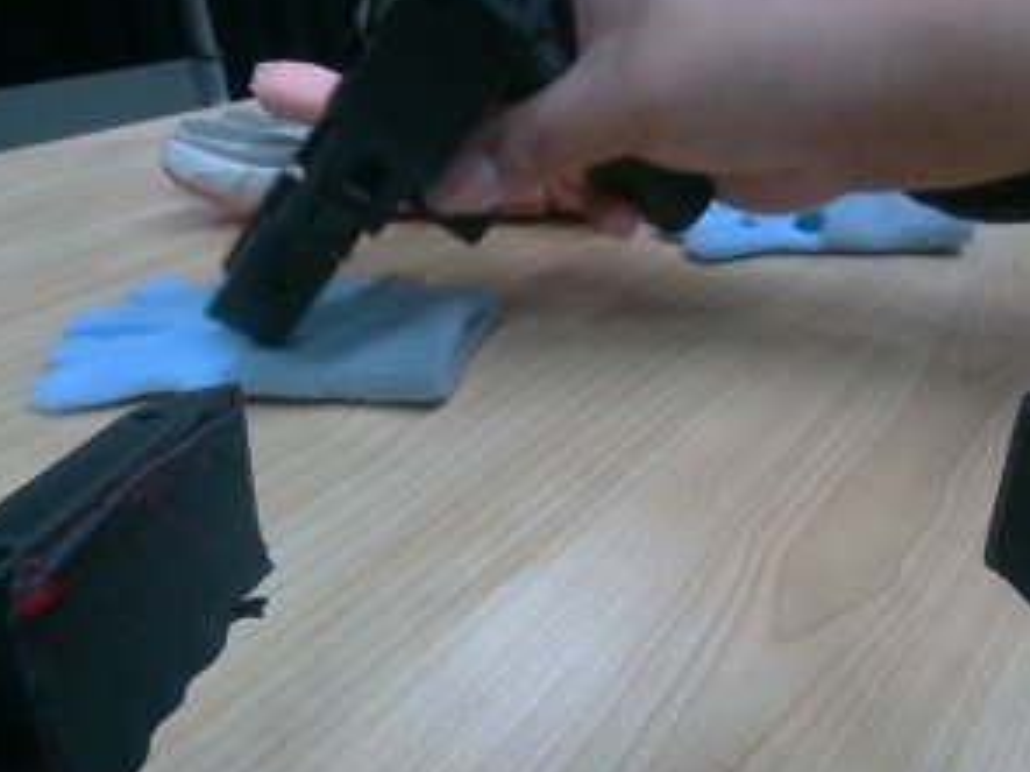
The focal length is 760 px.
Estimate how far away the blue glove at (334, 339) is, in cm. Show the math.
True size: about 14.1 cm
Edges: (52, 347), (488, 335)
Apparent size = sqrt((488 - 52)^2 + (347 - 335)^2) = 436 px
Depth = focal length * true size / apparent size = 760 * 14.1 / 436 = 24.6 cm
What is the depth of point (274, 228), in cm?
21.4
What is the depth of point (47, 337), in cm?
25.3
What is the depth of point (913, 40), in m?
0.185
